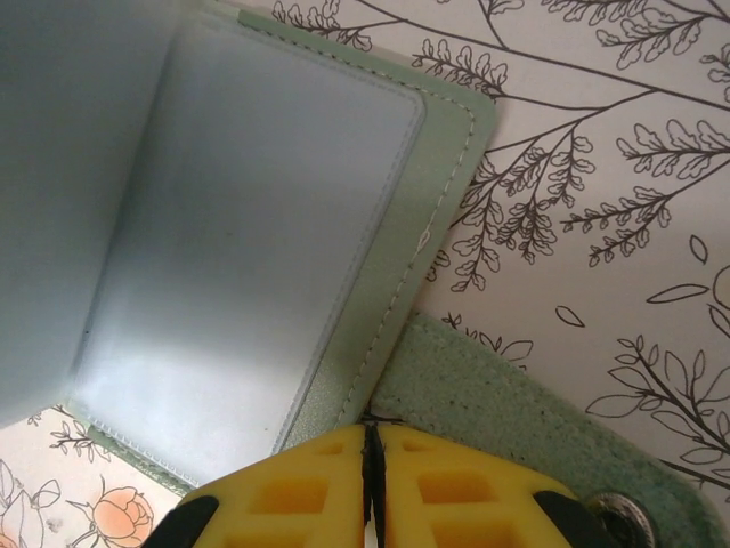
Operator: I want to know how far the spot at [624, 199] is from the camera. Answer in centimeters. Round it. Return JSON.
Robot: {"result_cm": 8}
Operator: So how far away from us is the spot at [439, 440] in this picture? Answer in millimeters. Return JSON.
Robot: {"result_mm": 80}
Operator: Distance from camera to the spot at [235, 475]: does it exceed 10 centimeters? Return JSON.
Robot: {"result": false}
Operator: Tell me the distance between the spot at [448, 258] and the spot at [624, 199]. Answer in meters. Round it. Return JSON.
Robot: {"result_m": 0.03}
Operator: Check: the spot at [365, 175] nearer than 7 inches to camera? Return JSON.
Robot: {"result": true}
